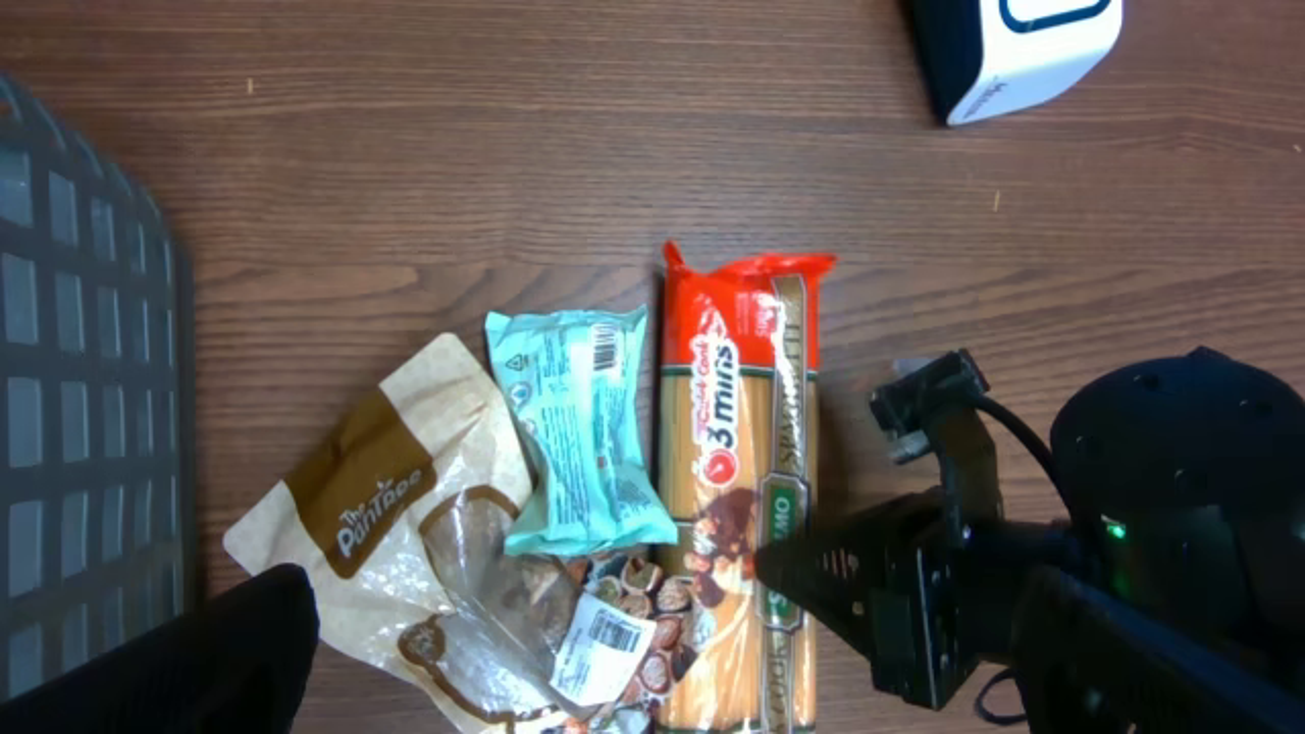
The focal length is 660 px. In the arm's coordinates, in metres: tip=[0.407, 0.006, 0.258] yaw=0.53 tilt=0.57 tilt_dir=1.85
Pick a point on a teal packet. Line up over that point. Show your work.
Teal packet: at (563, 355)
Where the gripper would land: (577, 483)
Gap right in the image: about -0.009 m
Gap up in the image: about 0.064 m
Image right, in the arm's axes = (cos(yaw), sin(yaw)) = (cos(0.53), sin(0.53)) = (0.863, 0.506)
Image up, in the arm's axes = (-sin(yaw), cos(yaw)) = (-0.506, 0.863)
Move = gap right * image right + gap up * image up = -0.009 * (0.863, 0.506) + 0.064 * (-0.506, 0.863) = (-0.040, 0.051) m
Goal = tip + move = (0.407, 0.006) + (-0.040, 0.051) = (0.367, 0.057) m
Distance to move = sqrt((-0.040)^2 + 0.051^2) = 0.065 m
Already lined up (within 0.02 m)? 0.065 >= 0.02, so no
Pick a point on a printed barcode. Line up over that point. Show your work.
Printed barcode: at (608, 631)
Where the gripper would land: (577, 483)
Gap right in the image: about 0.016 m
Gap up in the image: about -0.068 m
Image right, in the arm's axes = (cos(yaw), sin(yaw)) = (cos(0.53), sin(0.53)) = (0.863, 0.506)
Image up, in the arm's axes = (-sin(yaw), cos(yaw)) = (-0.506, 0.863)
Move = gap right * image right + gap up * image up = 0.016 * (0.863, 0.506) + (-0.068) * (-0.506, 0.863) = (0.048, -0.051) m
Goal = tip + move = (0.407, 0.006) + (0.048, -0.051) = (0.455, -0.045) m
Distance to move = sqrt(0.048^2 + (-0.051)^2) = 0.070 m
Already lined up (within 0.02 m)? 0.070 >= 0.02, so no
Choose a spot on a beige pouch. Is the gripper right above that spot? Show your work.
Beige pouch: at (388, 512)
Where the gripper would land: (577, 483)
Gap right in the image: about -0.088 m
Gap up in the image: about -0.014 m
Image right, in the arm's axes = (cos(yaw), sin(yaw)) = (cos(0.53), sin(0.53)) = (0.863, 0.506)
Image up, in the arm's axes = (-sin(yaw), cos(yaw)) = (-0.506, 0.863)
Move = gap right * image right + gap up * image up = -0.088 * (0.863, 0.506) + (-0.014) * (-0.506, 0.863) = (-0.069, -0.057) m
Goal = tip + move = (0.407, 0.006) + (-0.069, -0.057) = (0.338, -0.051) m
Distance to move = sqrt((-0.069)^2 + (-0.057)^2) = 0.089 m
Lined up (within 0.02 m)? 0.089 >= 0.02, so no
